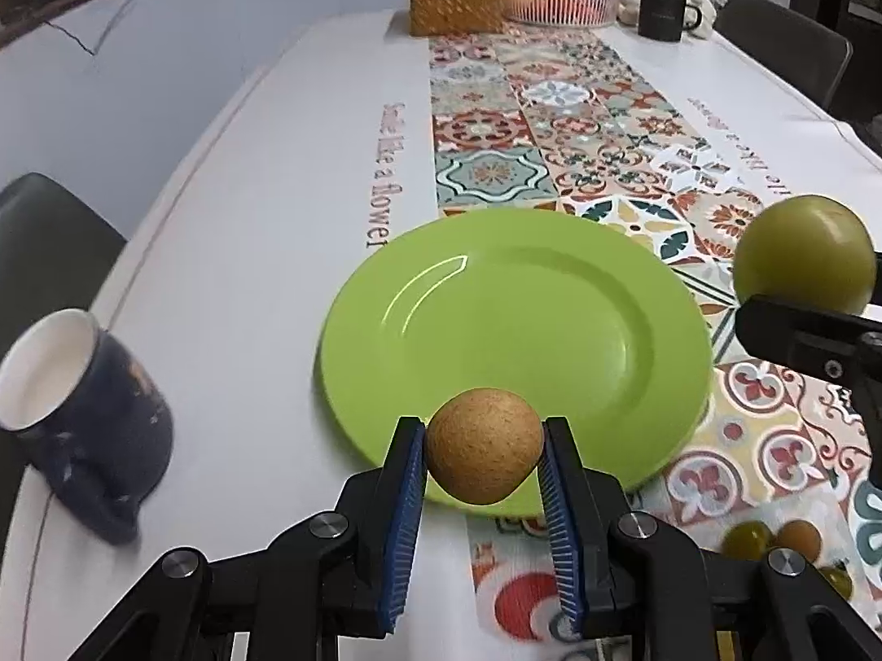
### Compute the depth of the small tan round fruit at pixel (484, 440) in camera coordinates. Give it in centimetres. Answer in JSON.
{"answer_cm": 10.2}

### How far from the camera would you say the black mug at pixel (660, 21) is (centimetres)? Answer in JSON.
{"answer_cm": 74.9}

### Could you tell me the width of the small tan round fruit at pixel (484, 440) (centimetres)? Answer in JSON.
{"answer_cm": 2.7}

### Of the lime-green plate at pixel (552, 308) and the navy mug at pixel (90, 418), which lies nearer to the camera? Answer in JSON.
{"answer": "navy mug"}

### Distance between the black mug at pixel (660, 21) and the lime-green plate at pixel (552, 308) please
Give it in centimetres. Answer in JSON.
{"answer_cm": 72.8}

